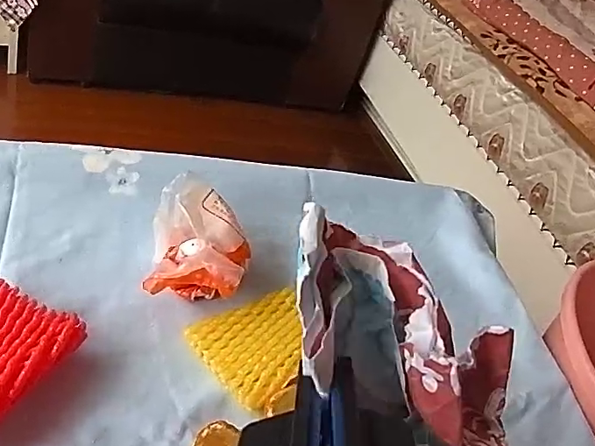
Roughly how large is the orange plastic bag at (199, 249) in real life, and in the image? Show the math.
Actual size ≈ 6.6 cm
Opposite edges: (191, 300), (211, 186)
Size in the image = √((211 - 191)² + (300 - 186)²) = 116 px
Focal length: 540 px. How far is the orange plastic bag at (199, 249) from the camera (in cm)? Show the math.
Distance = focal length · actual size / size in the image = 540 · 6.6 / 116 = 30.7 cm
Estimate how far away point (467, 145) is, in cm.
109.7
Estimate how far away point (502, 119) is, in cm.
99.7
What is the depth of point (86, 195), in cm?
31.9
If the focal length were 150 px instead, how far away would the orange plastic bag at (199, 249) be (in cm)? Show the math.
Distance = focal length · actual size / size in the image = 150 · 6.6 / 116 = 8.5 cm
